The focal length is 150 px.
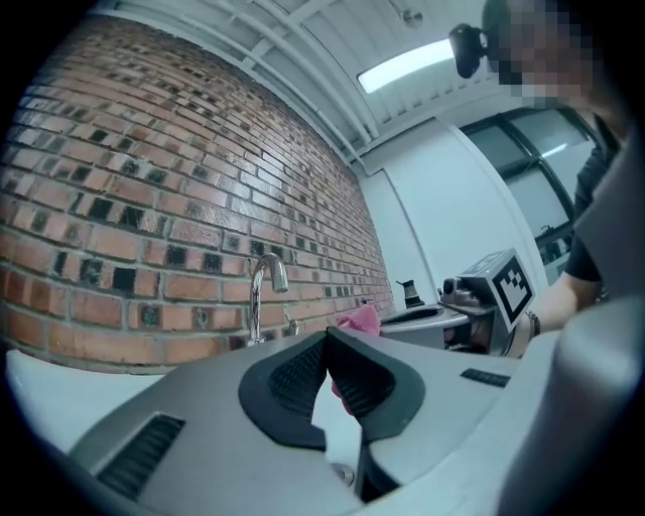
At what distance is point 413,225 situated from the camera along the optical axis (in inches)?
53.97

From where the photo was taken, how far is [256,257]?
1.320ft

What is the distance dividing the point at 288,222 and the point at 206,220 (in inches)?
11.42

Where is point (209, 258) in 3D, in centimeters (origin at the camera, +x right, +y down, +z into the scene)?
(-26.2, 0.8, 29.8)

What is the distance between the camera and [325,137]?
54.90 inches

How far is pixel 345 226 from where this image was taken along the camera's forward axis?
96.7cm

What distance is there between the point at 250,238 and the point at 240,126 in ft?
1.70

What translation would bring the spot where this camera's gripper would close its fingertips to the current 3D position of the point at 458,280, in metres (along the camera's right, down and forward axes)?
(0.159, -0.021, 0.043)

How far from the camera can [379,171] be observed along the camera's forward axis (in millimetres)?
1707

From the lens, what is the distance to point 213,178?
0.35 m

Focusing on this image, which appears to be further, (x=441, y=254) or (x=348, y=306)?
(x=441, y=254)

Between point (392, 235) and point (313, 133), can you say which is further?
point (392, 235)

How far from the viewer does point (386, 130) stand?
5.047 ft

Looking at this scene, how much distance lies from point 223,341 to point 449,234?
1670mm

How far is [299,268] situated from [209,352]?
1.182 ft

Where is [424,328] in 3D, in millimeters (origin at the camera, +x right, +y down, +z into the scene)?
(94, 69, 120)

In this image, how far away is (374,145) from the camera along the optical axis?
1644 millimetres

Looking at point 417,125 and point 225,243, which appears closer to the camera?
point 225,243

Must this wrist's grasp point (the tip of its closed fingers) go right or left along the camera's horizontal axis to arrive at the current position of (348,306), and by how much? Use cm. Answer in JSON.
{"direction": "right", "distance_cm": 10.6}

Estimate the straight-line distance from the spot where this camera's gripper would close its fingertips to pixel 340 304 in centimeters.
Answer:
57.2

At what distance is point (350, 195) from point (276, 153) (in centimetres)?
82.5

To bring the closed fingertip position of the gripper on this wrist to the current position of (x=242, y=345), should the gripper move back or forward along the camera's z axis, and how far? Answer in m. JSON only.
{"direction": "forward", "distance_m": 0.184}

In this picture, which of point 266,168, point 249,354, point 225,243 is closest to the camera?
point 249,354

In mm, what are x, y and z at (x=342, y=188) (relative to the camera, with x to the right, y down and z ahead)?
(147, -547, 1191)

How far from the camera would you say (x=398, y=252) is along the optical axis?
4.710ft

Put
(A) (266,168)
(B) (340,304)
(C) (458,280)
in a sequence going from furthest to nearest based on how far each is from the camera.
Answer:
1. (B) (340,304)
2. (A) (266,168)
3. (C) (458,280)

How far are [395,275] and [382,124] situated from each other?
77.20 inches
